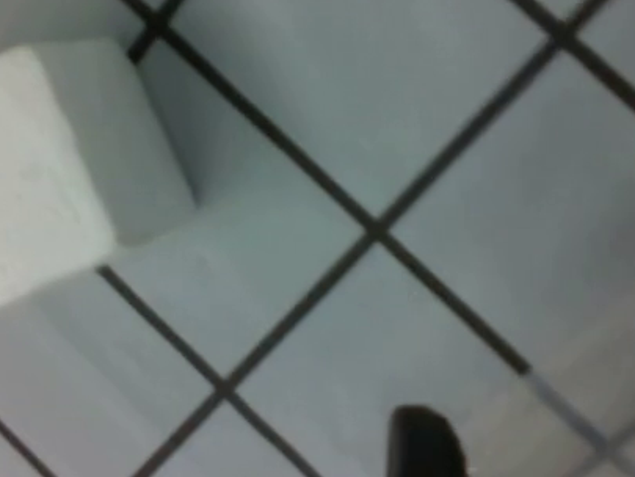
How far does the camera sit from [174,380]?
0.605ft

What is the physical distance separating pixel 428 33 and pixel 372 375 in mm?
62

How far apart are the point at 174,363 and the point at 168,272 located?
18mm

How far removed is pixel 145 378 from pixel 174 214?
0.124 ft

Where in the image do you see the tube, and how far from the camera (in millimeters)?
[634,394], 166 millimeters

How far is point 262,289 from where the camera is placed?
0.176 metres

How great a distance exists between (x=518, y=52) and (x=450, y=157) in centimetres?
2.0

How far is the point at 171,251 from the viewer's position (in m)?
0.179

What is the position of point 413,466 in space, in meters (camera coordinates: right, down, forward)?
(0.010, 0.023, 0.097)

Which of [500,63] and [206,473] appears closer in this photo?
[500,63]

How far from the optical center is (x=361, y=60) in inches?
6.41

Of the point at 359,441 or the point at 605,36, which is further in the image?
the point at 359,441

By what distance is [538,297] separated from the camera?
166 millimetres

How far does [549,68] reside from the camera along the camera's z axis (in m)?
0.156

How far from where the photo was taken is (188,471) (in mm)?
188

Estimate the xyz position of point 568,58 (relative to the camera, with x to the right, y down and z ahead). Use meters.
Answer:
(0.040, -0.029, 0.155)

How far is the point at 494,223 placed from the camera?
16.4 centimetres
